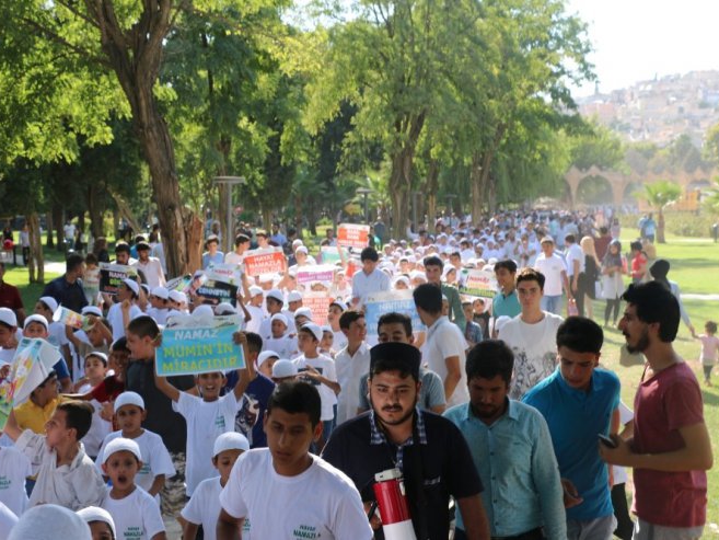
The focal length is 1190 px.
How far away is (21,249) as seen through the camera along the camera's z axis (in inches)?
2046

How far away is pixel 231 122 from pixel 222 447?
74.2ft

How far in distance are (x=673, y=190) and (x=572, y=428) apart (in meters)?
76.8

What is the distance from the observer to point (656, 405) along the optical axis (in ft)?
17.5

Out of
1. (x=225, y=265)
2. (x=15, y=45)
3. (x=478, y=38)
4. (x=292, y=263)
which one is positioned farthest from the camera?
(x=478, y=38)

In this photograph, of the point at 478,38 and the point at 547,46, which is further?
the point at 547,46

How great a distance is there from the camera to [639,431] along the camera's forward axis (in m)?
5.43

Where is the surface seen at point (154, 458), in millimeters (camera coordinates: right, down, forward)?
(-1244, 1144, 7219)

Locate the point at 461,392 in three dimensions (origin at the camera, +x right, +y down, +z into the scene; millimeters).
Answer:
(697, 840, 8145)

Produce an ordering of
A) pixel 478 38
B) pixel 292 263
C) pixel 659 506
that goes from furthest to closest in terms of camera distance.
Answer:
1. pixel 478 38
2. pixel 292 263
3. pixel 659 506

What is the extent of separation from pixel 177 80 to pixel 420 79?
12894mm

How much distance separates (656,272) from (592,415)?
866cm

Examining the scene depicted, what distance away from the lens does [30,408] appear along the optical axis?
7917mm

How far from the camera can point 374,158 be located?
5897 centimetres

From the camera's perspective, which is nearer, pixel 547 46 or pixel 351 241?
pixel 351 241

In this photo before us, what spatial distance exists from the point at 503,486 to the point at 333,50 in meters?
31.4

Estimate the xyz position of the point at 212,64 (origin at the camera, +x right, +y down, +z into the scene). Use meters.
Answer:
(-3.09, -4.34, 25.04)

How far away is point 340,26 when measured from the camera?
118 feet

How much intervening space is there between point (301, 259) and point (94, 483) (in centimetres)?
1128

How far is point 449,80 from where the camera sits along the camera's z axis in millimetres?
39018

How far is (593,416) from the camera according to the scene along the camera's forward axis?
5.81 m

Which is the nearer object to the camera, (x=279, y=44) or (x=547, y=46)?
(x=279, y=44)

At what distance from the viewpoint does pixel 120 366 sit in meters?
8.95
